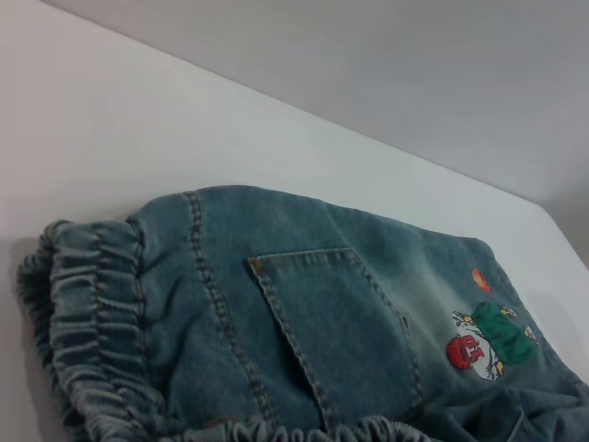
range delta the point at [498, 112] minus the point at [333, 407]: 0.313 m
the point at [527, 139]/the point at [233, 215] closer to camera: the point at [233, 215]
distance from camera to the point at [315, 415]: 0.277 m
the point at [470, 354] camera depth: 0.424 m
